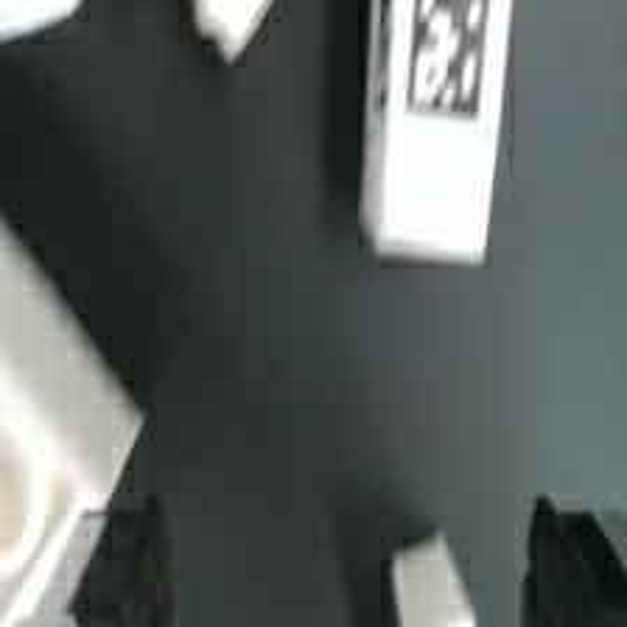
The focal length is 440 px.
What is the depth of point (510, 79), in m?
0.14
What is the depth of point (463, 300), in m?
0.15
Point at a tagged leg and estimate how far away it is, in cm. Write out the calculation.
Pixel: (440, 127)
Opposite edges: (365, 124), (496, 134)
Size in pixels = sqrt((496 - 365)^2 + (134 - 124)^2) = 131 px
True size ≈ 3.6 cm
Distance from the camera = focal length * true size / size in pixels = 440 * 3.6 / 131 = 12.1 cm
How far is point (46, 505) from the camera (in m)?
0.13
